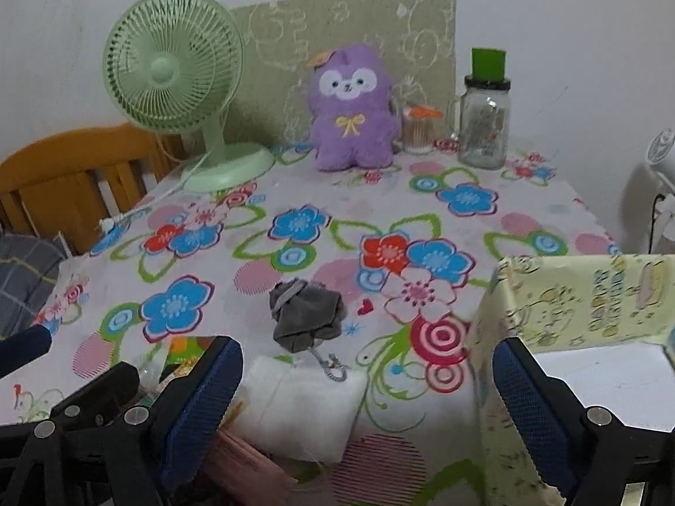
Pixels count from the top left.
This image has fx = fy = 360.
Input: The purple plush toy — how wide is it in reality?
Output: 12.3 centimeters
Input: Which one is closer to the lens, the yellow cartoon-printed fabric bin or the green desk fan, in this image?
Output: the yellow cartoon-printed fabric bin
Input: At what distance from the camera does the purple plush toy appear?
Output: 51.8 centimeters
